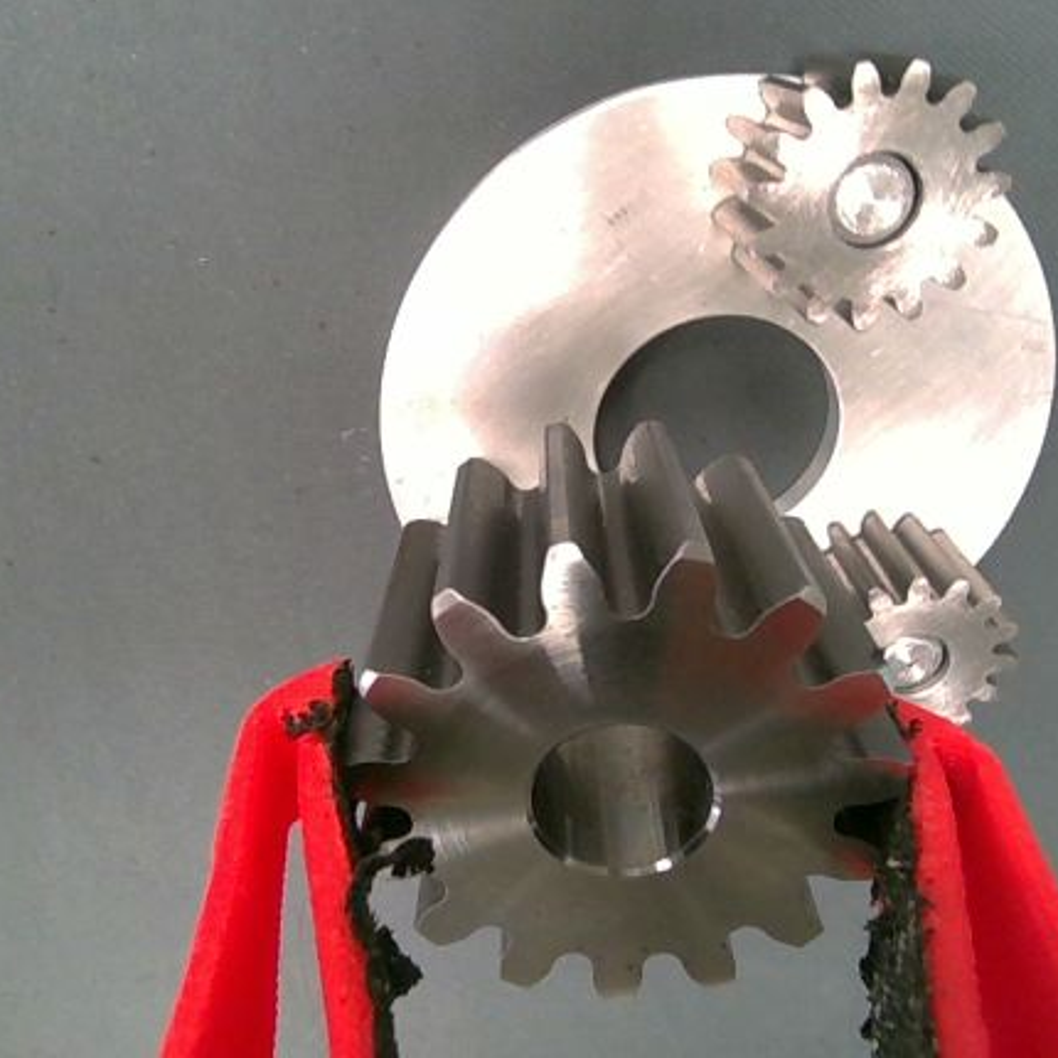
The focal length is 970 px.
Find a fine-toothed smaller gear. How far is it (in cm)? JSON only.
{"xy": [941, 628], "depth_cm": 18.9}
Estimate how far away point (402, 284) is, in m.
0.191
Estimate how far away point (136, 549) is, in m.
0.218
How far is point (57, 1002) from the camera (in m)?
0.290
